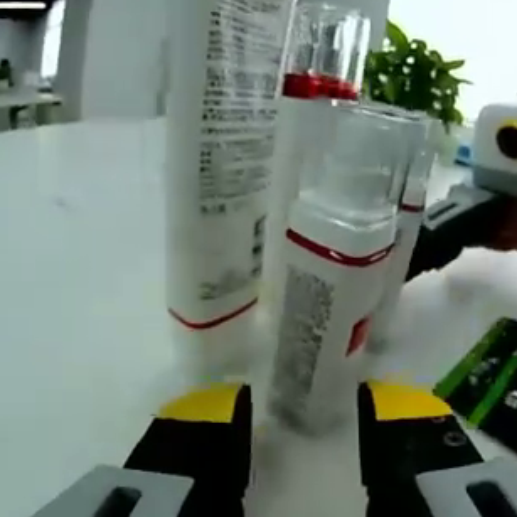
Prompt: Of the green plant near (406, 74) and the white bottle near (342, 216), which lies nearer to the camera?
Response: The white bottle.

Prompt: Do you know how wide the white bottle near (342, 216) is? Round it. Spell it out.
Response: Three centimetres.

